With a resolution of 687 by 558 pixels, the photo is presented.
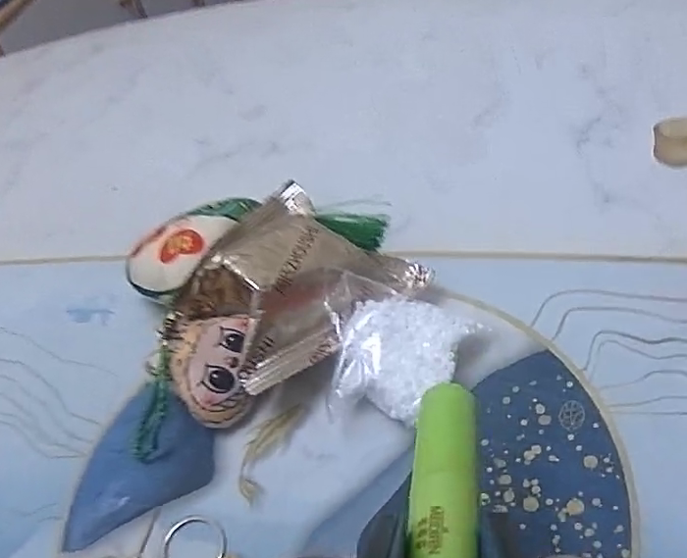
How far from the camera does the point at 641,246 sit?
1.015ft

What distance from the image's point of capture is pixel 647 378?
265 mm

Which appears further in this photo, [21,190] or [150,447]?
[21,190]

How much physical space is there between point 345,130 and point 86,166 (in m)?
0.215

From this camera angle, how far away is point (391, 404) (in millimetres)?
286

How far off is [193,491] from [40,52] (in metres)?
0.660

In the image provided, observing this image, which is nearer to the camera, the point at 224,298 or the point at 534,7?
the point at 224,298

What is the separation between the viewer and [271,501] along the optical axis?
28.3 cm

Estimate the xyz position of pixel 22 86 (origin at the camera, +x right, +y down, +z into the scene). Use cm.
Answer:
(-35.0, -21.1, 71.0)

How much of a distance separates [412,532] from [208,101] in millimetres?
452

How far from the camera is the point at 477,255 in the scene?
0.336 m

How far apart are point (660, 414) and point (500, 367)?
0.228 feet

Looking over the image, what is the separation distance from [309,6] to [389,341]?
1.313ft

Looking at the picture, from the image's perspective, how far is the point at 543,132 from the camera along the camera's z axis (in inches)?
15.11

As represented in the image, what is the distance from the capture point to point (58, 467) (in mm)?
335

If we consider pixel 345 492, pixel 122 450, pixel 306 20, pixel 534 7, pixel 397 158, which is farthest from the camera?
pixel 306 20

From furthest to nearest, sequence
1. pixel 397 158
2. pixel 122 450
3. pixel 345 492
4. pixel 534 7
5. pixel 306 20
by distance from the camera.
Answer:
pixel 306 20 → pixel 534 7 → pixel 397 158 → pixel 122 450 → pixel 345 492

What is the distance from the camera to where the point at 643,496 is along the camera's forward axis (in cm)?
23.3

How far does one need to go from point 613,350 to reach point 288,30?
404mm

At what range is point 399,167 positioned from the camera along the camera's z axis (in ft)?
1.314

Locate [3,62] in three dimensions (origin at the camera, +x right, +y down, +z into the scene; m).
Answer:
(-0.424, -0.272, 0.798)

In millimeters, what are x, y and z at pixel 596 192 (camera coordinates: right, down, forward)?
(123, -44, 340)

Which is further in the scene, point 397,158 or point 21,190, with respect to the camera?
point 21,190
